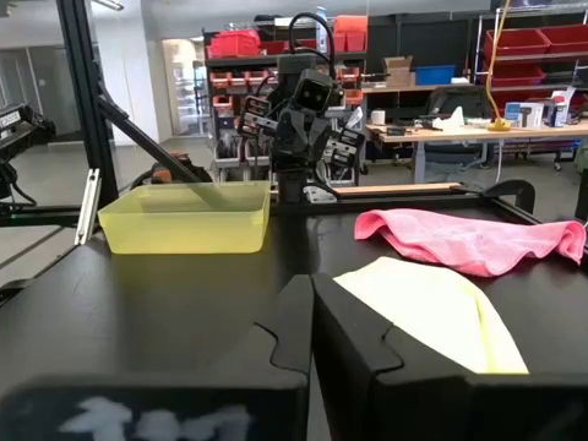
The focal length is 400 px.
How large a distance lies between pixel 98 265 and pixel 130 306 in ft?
0.474

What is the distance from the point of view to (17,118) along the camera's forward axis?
28.63 inches

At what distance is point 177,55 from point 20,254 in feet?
9.059

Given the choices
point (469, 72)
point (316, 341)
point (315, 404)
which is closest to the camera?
point (316, 341)

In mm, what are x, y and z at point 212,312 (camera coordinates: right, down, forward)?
(-90, 102, 435)

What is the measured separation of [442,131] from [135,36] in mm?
3620

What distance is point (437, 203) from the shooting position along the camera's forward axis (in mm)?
742

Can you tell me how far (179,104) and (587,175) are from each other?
12.501ft

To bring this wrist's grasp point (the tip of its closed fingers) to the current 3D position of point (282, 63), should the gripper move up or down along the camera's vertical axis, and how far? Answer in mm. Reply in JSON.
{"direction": "up", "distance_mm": 261}

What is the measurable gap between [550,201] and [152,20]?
164.18 inches

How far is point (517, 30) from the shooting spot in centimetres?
356.4

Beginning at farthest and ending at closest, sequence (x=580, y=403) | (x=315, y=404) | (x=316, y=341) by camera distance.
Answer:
1. (x=315, y=404)
2. (x=316, y=341)
3. (x=580, y=403)

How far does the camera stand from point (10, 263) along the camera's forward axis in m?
2.572

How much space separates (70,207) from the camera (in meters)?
0.772

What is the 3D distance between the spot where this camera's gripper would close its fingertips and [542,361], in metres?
0.341

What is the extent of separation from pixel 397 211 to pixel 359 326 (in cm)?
61.7

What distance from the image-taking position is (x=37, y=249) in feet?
9.228

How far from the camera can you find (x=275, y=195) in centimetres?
79.0

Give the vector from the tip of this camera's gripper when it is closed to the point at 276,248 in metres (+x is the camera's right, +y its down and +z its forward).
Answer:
(-0.031, 0.022, 0.485)

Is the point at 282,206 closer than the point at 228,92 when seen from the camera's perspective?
Yes

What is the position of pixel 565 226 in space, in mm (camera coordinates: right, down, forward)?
(368, 8, 561)

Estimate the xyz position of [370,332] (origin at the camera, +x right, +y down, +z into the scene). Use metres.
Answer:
(0.014, 0.020, 0.072)

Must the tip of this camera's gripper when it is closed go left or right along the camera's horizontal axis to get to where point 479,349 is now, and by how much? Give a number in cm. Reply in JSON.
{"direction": "right", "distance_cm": 15.4}

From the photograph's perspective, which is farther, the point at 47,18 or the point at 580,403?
the point at 47,18

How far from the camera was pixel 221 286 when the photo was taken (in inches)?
19.36

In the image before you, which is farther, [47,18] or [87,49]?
[47,18]

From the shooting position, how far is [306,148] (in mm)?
552
